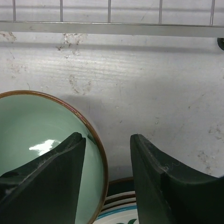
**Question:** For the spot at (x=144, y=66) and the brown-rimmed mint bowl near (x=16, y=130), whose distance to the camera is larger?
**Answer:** the spot at (x=144, y=66)

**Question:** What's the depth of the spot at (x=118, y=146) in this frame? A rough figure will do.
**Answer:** 9 inches

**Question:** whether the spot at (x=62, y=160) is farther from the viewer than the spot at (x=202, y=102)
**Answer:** no

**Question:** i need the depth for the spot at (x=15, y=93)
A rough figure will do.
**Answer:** 6 inches

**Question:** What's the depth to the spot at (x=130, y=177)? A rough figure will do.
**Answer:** 8 inches

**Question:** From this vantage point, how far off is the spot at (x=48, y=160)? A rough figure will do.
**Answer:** 4 inches

